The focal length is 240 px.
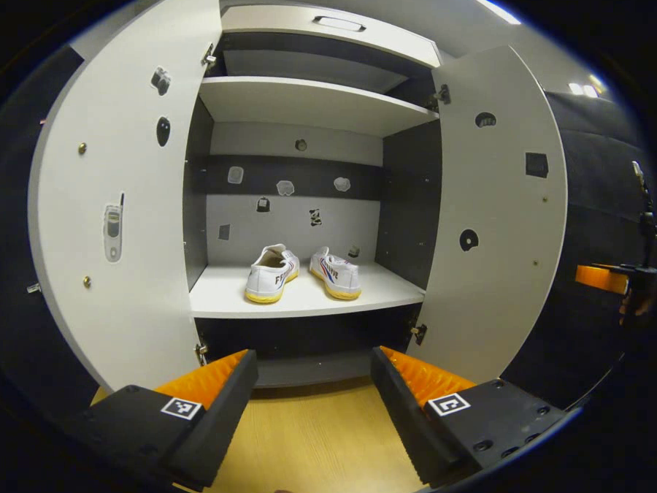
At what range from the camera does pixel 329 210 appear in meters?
0.644

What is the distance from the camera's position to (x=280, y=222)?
0.614 meters

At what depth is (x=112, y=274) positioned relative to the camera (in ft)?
0.399

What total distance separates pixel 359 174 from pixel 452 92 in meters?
0.379

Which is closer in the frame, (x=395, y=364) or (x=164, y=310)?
(x=395, y=364)

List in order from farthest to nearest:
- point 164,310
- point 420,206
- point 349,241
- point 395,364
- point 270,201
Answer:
1. point 349,241
2. point 270,201
3. point 420,206
4. point 164,310
5. point 395,364

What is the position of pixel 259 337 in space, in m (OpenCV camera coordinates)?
(-0.171, 0.264, 0.536)

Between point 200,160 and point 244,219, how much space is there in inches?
8.51

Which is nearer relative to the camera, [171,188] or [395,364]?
[395,364]

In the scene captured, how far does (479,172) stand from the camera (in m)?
0.324

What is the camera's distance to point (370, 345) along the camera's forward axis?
0.542 metres

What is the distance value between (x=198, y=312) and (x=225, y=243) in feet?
0.970

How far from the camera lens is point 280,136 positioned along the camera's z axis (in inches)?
22.06

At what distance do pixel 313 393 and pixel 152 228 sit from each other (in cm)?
54.8

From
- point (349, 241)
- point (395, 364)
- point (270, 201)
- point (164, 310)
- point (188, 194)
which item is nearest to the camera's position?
point (395, 364)

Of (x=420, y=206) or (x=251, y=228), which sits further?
(x=251, y=228)

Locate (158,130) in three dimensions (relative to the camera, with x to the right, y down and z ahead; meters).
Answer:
(-0.180, -0.142, 0.169)

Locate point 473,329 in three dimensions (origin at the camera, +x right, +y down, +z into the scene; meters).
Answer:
(0.253, 0.161, 0.322)

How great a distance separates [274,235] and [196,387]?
0.553 metres

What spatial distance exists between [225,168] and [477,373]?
2.491ft

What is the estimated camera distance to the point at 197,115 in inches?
13.21

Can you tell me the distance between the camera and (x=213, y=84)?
29.1 cm

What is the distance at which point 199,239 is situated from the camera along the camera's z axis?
0.486 m
